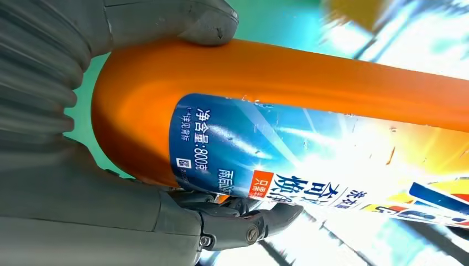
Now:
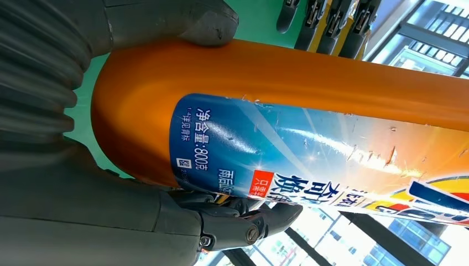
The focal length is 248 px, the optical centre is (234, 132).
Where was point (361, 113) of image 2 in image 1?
moved
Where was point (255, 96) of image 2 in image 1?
moved
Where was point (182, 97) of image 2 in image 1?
moved
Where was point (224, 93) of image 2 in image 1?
moved
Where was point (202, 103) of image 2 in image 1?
moved
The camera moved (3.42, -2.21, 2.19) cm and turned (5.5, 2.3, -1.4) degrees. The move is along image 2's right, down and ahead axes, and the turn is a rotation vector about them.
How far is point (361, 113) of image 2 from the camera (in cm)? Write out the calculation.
Match in image 1: it moved, so can't triangulate
Depth ≈ 9.2 cm
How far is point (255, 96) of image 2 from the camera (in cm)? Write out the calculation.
Match in image 1: it moved, so can't triangulate
Depth ≈ 9.2 cm
